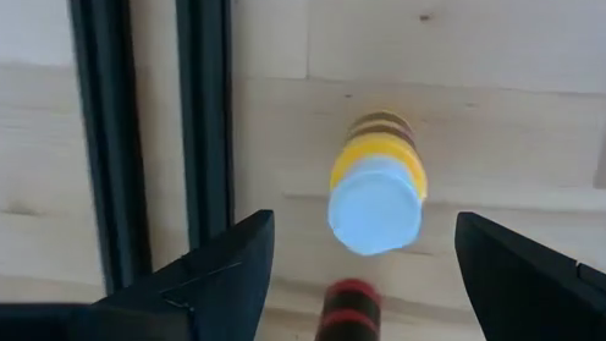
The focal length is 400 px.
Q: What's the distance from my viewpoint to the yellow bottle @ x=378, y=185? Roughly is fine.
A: Approx. 11 cm.
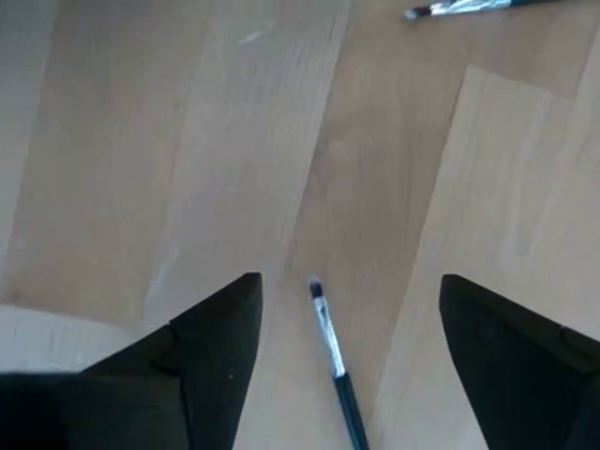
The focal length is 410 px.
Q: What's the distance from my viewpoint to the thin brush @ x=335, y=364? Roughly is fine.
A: Approx. 15 cm.
